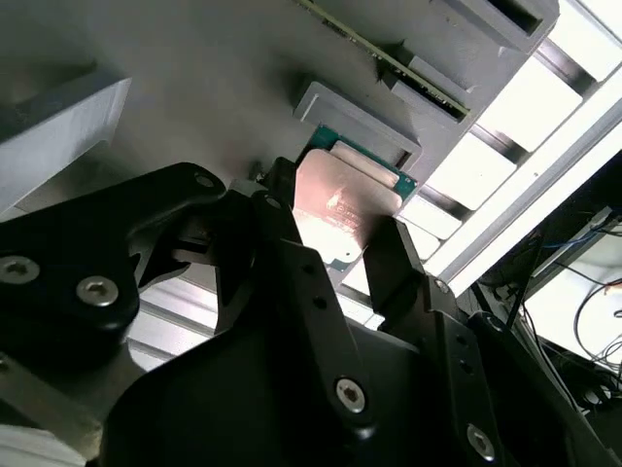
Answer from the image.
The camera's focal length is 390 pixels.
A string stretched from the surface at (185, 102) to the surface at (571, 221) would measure 1185 mm.
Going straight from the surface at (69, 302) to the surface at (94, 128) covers 125 mm.
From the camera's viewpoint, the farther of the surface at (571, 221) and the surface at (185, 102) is the surface at (571, 221).
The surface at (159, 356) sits 277 mm from the camera.
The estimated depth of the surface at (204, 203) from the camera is 102 mm.
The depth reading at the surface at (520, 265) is 1213 mm.
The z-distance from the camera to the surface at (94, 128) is 160 mm.
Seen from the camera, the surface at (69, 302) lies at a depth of 60 mm.
